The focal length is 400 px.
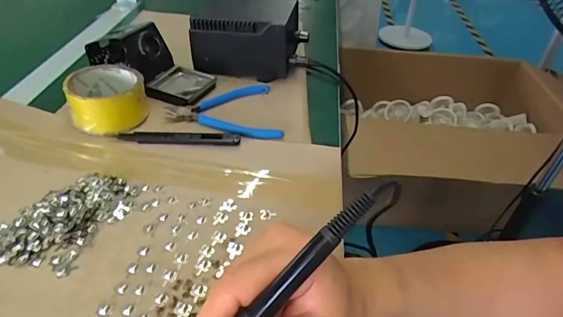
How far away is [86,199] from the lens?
375 mm

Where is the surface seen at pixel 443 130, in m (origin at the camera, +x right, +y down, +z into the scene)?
(0.444, -0.077, 1.088)

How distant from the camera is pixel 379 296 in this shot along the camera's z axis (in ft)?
0.89

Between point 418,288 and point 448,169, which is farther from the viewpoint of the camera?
point 448,169

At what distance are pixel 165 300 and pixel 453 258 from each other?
9.24 inches

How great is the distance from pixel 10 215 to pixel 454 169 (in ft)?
3.40

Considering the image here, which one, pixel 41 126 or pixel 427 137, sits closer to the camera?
pixel 41 126

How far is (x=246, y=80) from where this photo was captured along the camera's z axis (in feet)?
1.90

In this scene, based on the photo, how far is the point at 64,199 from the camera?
372mm

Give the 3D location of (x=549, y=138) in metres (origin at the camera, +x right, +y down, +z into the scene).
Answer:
(0.720, -0.053, 1.064)

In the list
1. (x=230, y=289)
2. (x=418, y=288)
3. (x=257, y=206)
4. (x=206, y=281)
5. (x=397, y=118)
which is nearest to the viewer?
(x=230, y=289)

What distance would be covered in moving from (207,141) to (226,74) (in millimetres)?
170

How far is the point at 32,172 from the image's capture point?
404mm

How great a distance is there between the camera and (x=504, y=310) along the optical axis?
314 mm

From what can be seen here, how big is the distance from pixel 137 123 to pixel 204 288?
0.796 feet

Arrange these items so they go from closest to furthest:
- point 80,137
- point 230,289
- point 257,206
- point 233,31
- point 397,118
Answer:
point 230,289 → point 257,206 → point 80,137 → point 233,31 → point 397,118

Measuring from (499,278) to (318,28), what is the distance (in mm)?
744

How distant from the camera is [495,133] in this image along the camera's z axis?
1.11 m

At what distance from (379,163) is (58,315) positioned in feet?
2.92

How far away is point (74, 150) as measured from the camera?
43.3 centimetres

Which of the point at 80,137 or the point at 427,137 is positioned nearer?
the point at 80,137

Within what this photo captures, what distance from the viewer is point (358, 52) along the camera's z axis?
145.1 cm

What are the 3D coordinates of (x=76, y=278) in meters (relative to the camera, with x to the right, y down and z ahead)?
(-0.164, 0.096, 0.318)
